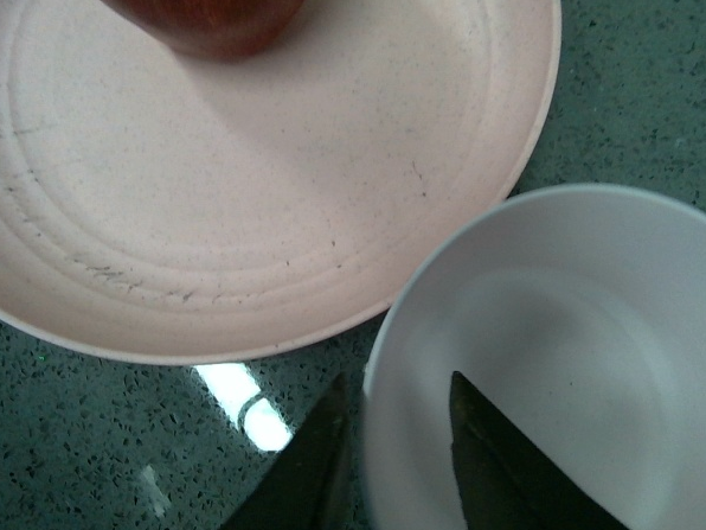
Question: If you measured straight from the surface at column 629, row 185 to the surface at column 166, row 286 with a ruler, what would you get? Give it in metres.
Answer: 0.163 m

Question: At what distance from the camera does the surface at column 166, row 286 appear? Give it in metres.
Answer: 0.155 m

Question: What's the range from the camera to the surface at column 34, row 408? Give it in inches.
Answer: 6.1 in

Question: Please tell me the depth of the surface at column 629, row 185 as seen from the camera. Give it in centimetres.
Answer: 16.7 cm

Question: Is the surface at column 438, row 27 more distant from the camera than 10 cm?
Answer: yes

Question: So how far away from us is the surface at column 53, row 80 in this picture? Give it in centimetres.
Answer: 17.7 cm

